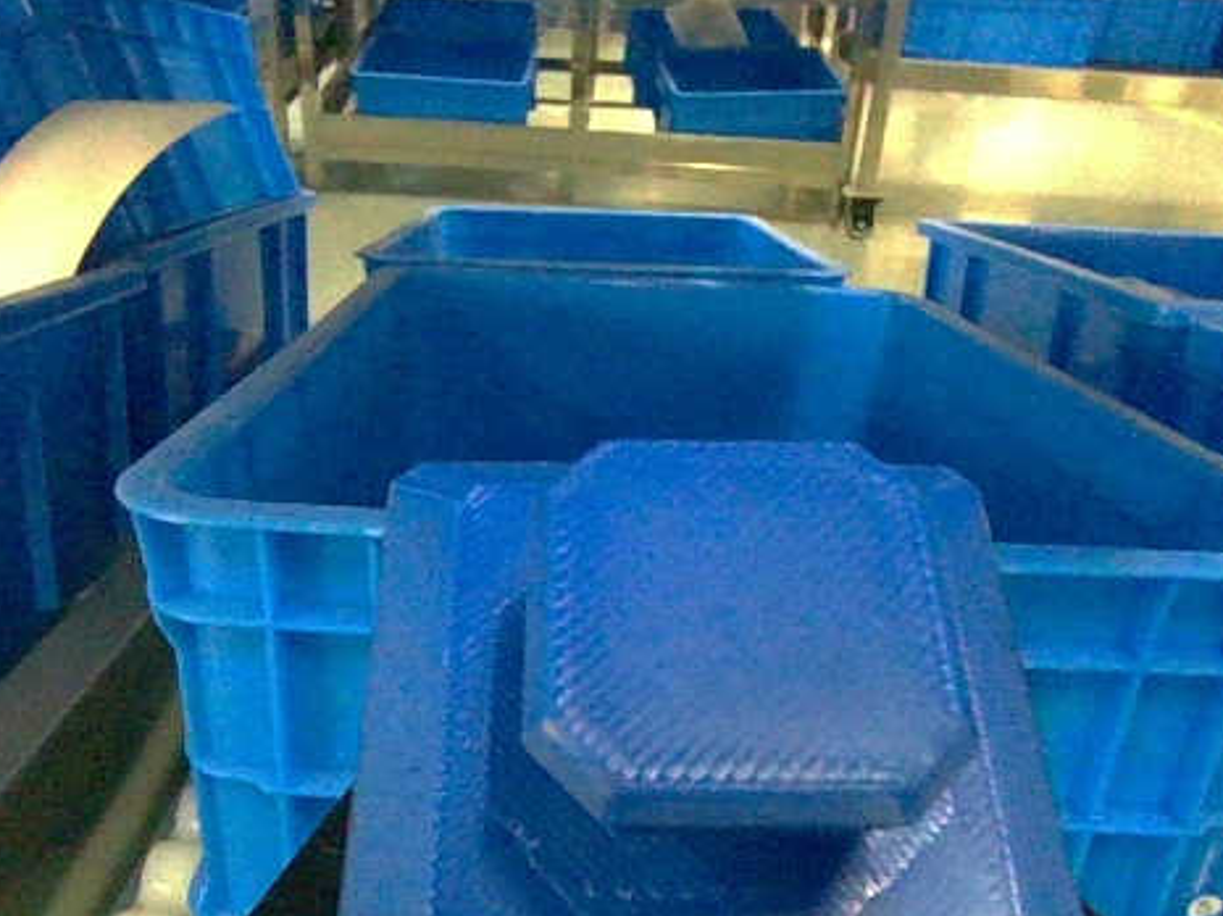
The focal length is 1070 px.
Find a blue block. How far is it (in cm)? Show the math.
Position in the image: (695, 909)
Edge pixels: (356, 790), (1048, 790)
Size in the image = 1048 - 356 = 692 px
Actual size ~ 4.3 cm
Distance from the camera = focal length * actual size / size in the image = 1070 * 4.3 / 692 = 6.6 cm
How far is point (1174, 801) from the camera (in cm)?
27.6
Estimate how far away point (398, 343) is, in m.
0.605
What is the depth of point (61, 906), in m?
0.382
